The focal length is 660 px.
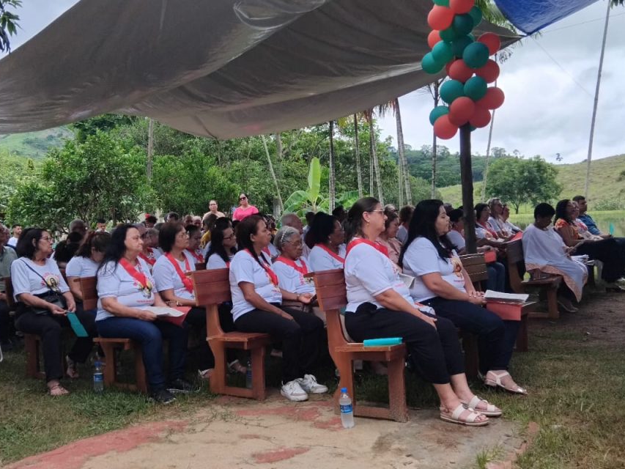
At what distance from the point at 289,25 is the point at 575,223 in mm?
6206

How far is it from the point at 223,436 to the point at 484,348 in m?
1.98

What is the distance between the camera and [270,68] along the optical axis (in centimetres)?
706

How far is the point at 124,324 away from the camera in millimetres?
5058

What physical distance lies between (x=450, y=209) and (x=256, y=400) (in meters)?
4.46

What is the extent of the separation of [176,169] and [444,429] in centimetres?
1564

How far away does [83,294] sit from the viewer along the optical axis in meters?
5.52

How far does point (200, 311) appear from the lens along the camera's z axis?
19.9ft

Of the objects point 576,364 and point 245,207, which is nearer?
point 576,364

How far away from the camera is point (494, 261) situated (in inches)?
325

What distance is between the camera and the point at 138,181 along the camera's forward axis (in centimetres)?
1424

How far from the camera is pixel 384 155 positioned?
33.6 metres

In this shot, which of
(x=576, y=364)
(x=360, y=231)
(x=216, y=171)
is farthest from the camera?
(x=216, y=171)

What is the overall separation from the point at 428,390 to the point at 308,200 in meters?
17.0

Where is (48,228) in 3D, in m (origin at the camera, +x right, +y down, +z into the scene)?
(-5.61, -0.13, 13.82)

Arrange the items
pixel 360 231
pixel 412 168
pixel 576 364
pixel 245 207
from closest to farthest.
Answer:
pixel 360 231
pixel 576 364
pixel 245 207
pixel 412 168

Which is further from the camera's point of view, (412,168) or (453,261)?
(412,168)

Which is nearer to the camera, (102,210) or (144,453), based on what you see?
(144,453)

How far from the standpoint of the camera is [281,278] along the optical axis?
229 inches

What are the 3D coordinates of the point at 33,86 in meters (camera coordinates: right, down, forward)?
(-2.56, -1.35, 5.94)

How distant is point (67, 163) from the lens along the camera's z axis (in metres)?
13.4

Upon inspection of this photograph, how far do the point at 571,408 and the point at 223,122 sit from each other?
20.1 feet

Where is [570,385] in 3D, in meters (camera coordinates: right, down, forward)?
(1.85, 1.08, 4.92)
